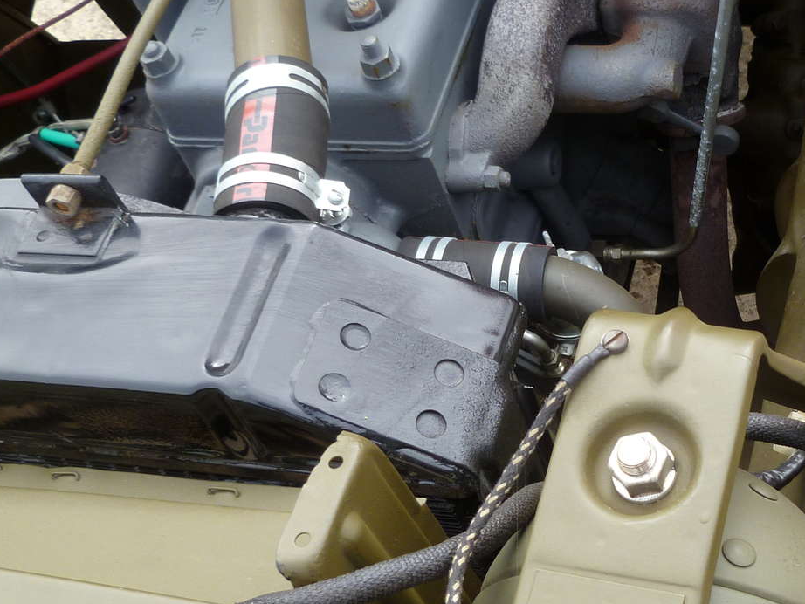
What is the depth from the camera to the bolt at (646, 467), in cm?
49.7
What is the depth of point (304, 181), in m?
0.636
